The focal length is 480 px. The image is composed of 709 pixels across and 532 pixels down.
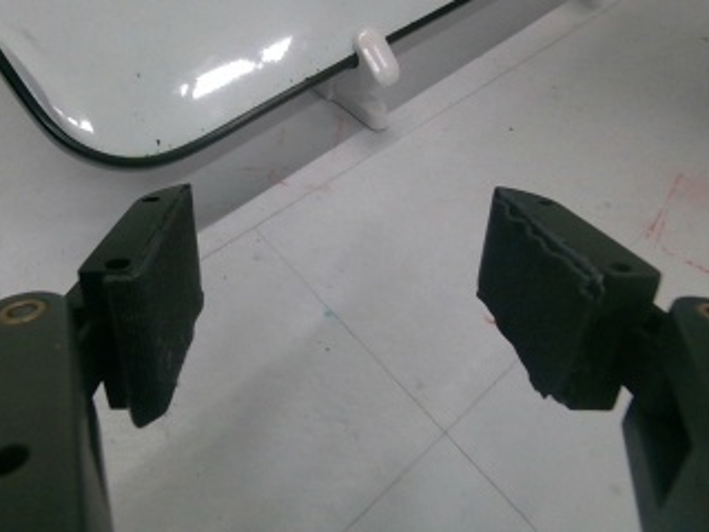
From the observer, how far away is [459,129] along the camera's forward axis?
0.210 m

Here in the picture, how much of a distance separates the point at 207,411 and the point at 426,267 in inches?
3.41

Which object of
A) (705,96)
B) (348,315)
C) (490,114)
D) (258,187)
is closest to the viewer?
(348,315)

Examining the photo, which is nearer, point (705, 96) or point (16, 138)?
point (16, 138)

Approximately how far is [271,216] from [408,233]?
5.1 cm

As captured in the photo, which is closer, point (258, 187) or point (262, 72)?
point (262, 72)

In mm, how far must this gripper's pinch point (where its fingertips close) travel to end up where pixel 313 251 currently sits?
62

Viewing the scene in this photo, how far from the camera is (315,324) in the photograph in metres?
0.154

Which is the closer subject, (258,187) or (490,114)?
(258,187)

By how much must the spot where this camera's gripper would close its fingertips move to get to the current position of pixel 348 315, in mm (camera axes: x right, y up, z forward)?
(3, -21, 49)

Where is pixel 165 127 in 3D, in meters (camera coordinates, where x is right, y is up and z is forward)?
(-0.058, 0.043, 0.143)

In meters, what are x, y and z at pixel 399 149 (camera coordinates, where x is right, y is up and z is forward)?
(0.018, 0.048, 0.200)

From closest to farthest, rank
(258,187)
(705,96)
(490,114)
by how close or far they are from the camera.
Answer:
(258,187)
(490,114)
(705,96)

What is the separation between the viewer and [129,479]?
0.404 feet

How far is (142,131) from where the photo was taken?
13.9cm

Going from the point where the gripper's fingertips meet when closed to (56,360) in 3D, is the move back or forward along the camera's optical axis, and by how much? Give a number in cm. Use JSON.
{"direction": "back", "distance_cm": 4.5}

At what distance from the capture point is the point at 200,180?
180 mm

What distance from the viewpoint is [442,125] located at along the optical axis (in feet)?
0.689

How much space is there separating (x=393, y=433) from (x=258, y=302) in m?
0.058

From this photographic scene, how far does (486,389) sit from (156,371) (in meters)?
0.103

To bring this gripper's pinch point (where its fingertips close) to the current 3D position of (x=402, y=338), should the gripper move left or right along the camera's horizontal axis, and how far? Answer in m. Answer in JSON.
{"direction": "right", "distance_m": 0.020}

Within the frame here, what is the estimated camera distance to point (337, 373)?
146 mm

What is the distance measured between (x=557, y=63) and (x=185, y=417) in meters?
0.231

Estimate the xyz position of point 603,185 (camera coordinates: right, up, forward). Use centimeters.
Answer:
(9.9, 3.2, 20.1)

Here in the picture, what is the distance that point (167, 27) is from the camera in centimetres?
14.3

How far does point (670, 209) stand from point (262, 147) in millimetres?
163

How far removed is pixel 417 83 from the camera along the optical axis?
0.735 feet
